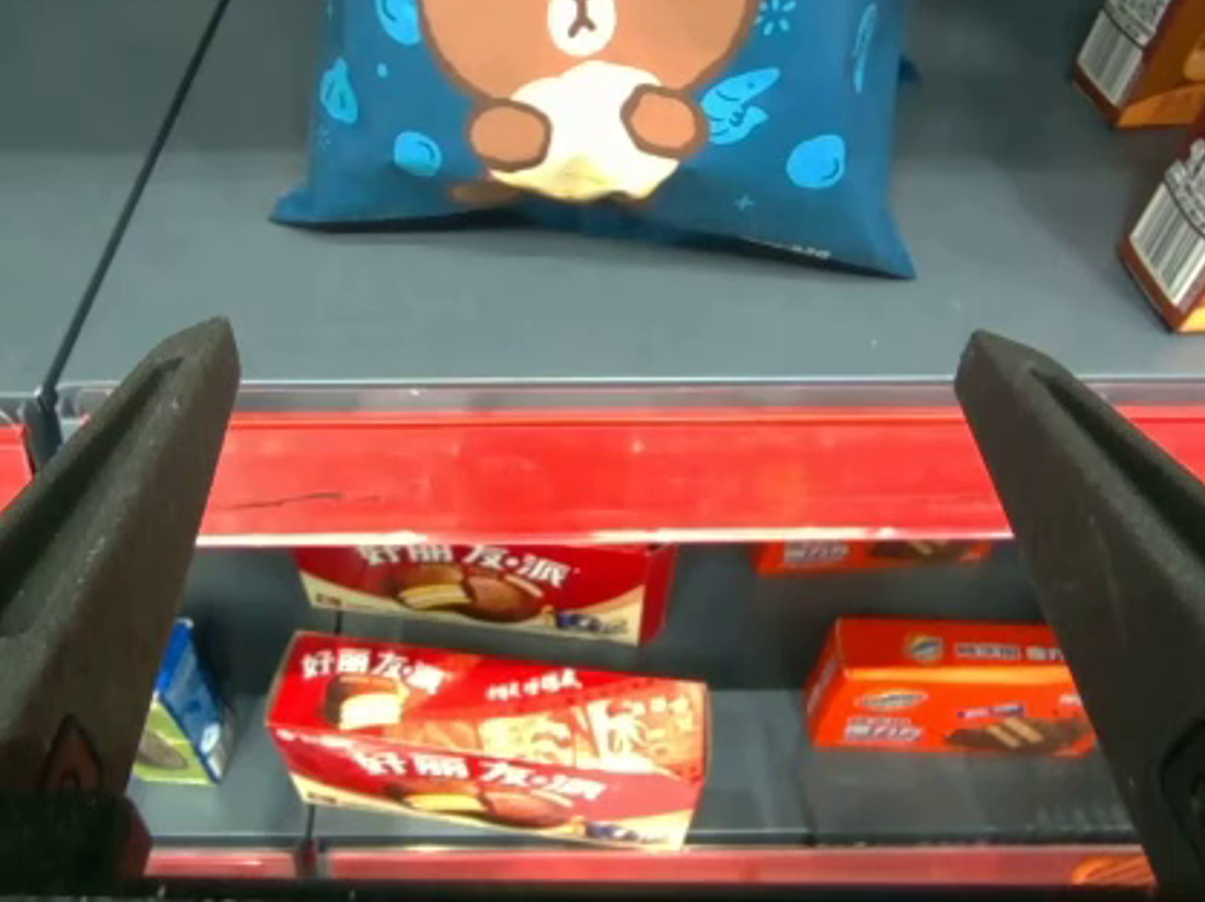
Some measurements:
Input: What length does the red flat snack carton near <482, 710> have? A rough figure will do.
Output: 10 inches
Input: Guess how far the orange flat carton near <932, 687> is from the lens. A rough figure will do.
Output: 24 inches
Input: How do the red flat snack carton near <482, 710> and the glossy red edge rail compare, which is closer to the camera?
Output: the glossy red edge rail
